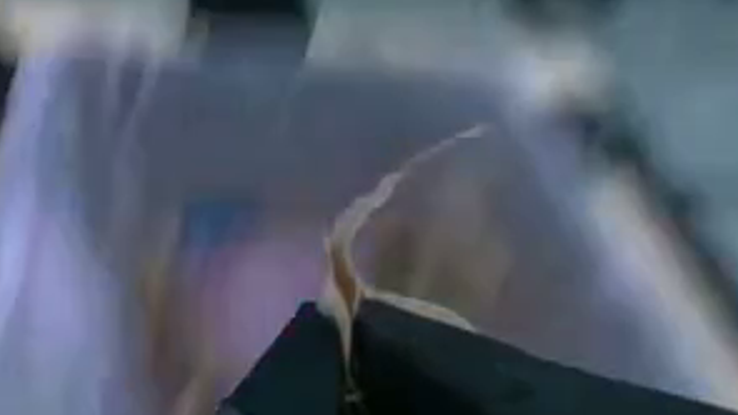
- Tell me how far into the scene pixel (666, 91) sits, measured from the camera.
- 104 inches
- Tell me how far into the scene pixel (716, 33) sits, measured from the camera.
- 122 inches
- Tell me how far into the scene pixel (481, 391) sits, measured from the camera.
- 3 inches
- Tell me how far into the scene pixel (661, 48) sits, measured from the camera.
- 113 inches
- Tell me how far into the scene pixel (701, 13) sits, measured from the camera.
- 126 inches
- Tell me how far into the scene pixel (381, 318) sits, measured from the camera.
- 4 inches
